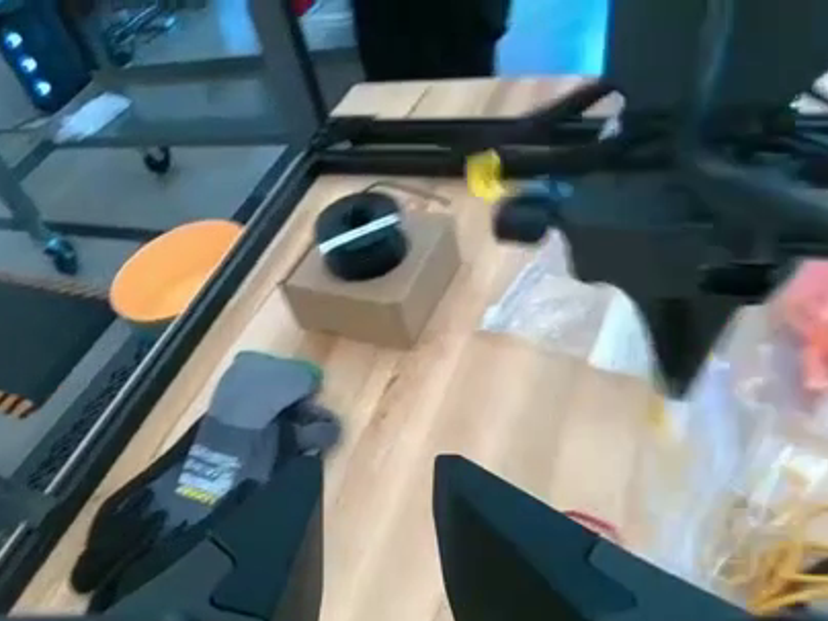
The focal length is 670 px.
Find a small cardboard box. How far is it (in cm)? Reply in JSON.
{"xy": [376, 310], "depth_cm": 49.3}
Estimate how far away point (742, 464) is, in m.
0.381
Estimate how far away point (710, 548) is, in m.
0.355
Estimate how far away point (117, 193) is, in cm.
262.6
